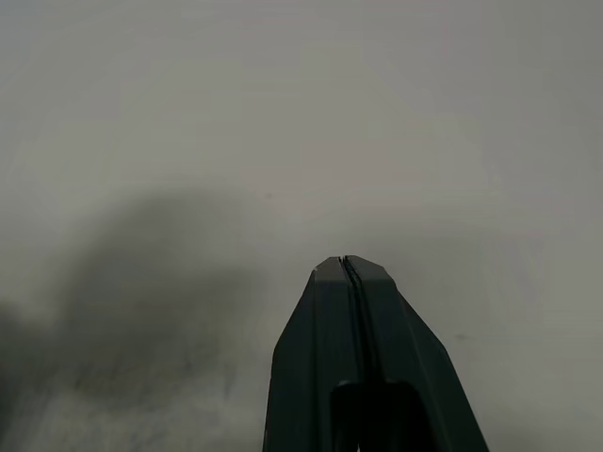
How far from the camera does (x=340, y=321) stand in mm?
67

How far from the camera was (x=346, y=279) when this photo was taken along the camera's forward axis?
78mm

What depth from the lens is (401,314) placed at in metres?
0.069

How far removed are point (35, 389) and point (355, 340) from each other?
0.129 meters

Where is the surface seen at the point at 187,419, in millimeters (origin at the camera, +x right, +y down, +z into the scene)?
(-37, 65, 124)

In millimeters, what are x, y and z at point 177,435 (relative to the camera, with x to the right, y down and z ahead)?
(-39, 69, 121)

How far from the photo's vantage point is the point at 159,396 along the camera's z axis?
12.9 centimetres

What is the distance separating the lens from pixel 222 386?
0.426ft

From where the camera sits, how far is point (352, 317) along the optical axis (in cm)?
7.0

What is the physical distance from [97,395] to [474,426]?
126 mm

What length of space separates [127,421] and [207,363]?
3.1 centimetres

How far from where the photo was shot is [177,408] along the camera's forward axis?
0.415 feet

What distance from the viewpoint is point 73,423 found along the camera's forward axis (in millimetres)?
125

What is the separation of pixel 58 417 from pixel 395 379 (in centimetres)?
12.6

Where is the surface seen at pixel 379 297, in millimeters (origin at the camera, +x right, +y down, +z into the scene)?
(16, 14, 71)

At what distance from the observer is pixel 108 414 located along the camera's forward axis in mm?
126

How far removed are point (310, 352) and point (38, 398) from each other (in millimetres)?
122
